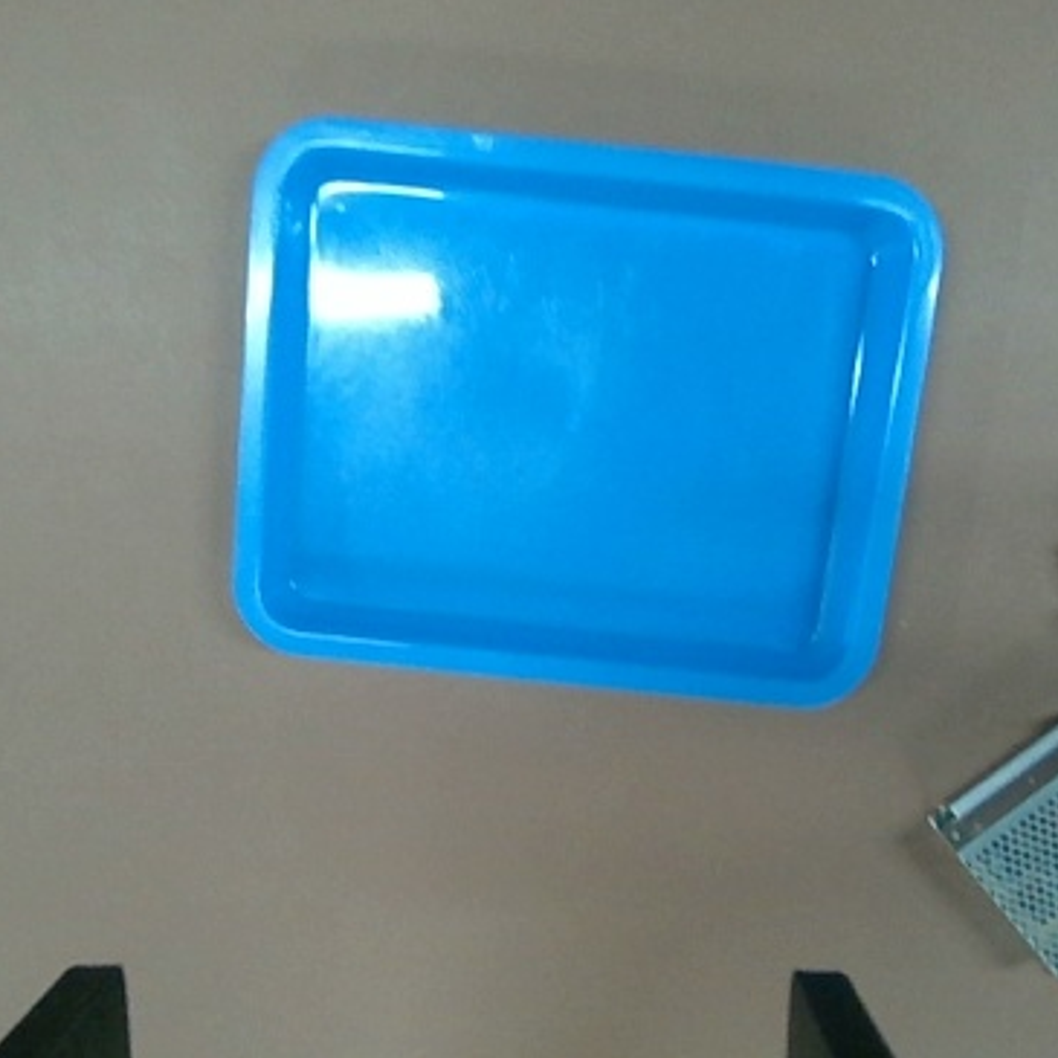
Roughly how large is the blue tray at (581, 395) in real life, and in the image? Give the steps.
Actual size ≈ 33.2 cm
Edges: (243, 378), (909, 448)
Size in the image = √((909 − 243)² + (448 − 378)²) = 670 px
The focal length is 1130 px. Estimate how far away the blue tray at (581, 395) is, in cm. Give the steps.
Distance = focal length × actual size / size in the image = 1130 × 33.2 / 670 = 56.0 cm
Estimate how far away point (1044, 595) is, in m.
0.60
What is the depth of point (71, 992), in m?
0.14
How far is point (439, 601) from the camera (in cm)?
60.3
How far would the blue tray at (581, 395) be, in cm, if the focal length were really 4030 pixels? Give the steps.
Distance = focal length × actual size / size in the image = 4030 × 33.2 / 670 = 199.7 cm
